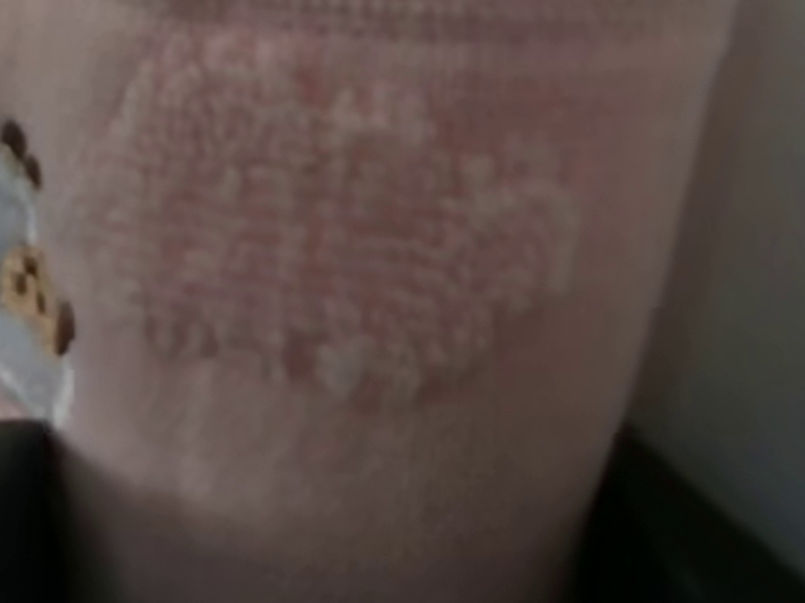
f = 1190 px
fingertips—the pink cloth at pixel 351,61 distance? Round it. 2 inches
